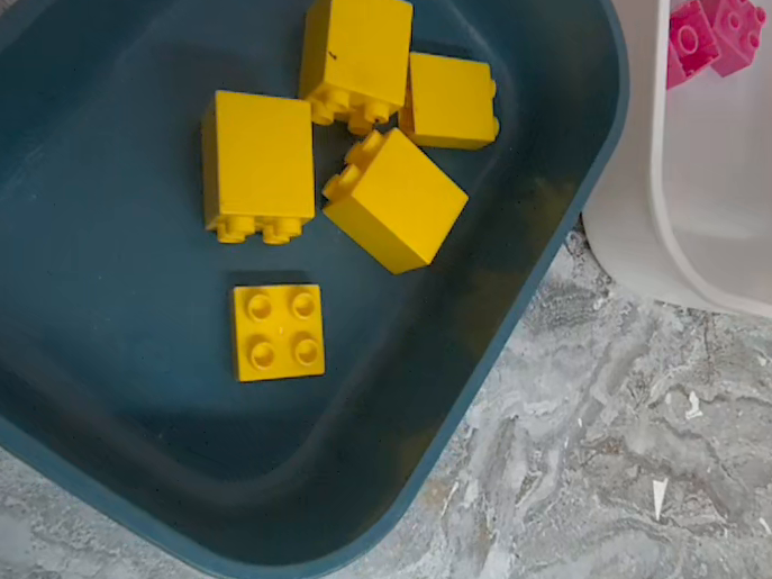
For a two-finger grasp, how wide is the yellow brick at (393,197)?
Approximately 0.045 m.
